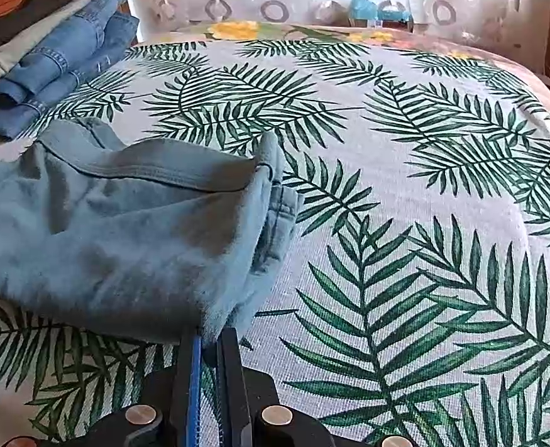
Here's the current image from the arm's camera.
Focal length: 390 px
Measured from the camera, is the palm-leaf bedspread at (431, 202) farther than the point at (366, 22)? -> No
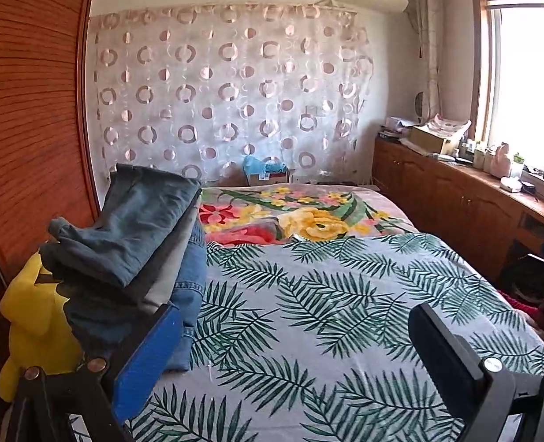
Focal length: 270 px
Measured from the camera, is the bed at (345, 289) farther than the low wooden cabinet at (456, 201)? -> No
